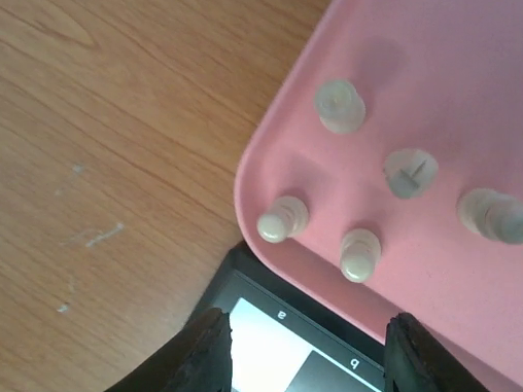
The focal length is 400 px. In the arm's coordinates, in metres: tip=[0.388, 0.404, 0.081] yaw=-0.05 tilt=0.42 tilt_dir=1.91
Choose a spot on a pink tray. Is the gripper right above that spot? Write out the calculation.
Pink tray: at (488, 57)
Spot straight below the gripper: (339, 268)
Gap right in the image ≈ 0.052 m
Gap up in the image ≈ 0.080 m
Image right, in the arm's axes = (cos(yaw), sin(yaw)) = (cos(-0.05), sin(-0.05)) = (0.999, -0.050)
Image up, in the arm's axes = (-sin(yaw), cos(yaw)) = (0.050, 0.999)
Move = gap right × image right + gap up × image up = 0.052 × (0.999, -0.050) + 0.080 × (0.050, 0.999) = (0.056, 0.077) m
Target = tip + move = (0.388, 0.404) + (0.056, 0.077) = (0.444, 0.481) m
Length of the move = √(0.056² + 0.077²) = 0.095 m
Lined up (within 0.02 m)? 0.095 ≥ 0.02, so no
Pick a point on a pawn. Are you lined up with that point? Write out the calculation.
Pawn: at (284, 219)
Spot straight below the gripper: (339, 268)
Gap right in the image ≈ -0.017 m
Gap up in the image ≈ 0.022 m
Image right, in the arm's axes = (cos(yaw), sin(yaw)) = (cos(-0.05), sin(-0.05)) = (0.999, -0.050)
Image up, in the arm's axes = (-sin(yaw), cos(yaw)) = (0.050, 0.999)
Move = gap right × image right + gap up × image up = -0.017 × (0.999, -0.050) + 0.022 × (0.050, 0.999) = (-0.016, 0.023) m
Target = tip + move = (0.388, 0.404) + (-0.016, 0.023) = (0.372, 0.427) m
Length of the move = √((-0.016)² + 0.023²) = 0.028 m
Lined up (within 0.02 m)? 0.028 ≥ 0.02, so no
